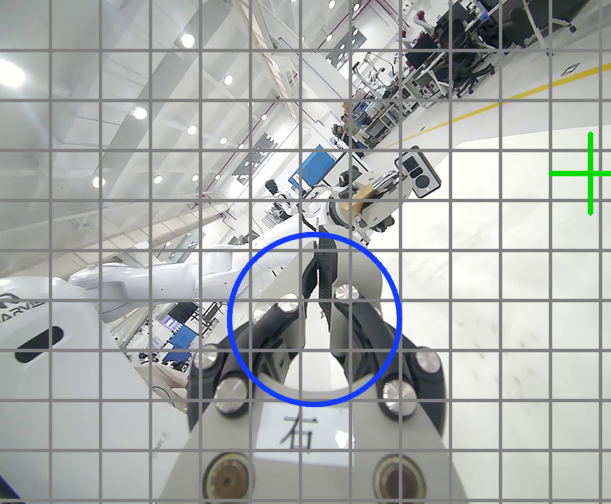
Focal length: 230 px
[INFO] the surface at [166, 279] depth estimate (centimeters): 49.3
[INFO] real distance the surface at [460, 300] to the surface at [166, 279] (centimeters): 55.2
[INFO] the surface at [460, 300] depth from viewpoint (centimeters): 31.1
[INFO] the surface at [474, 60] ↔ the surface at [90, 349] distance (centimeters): 467.2
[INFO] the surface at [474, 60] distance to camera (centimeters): 310.6
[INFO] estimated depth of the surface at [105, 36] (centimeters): 214.5
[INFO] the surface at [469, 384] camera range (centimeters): 22.9
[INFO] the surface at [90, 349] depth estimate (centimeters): 34.2
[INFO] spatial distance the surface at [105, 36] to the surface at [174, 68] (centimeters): 102.5
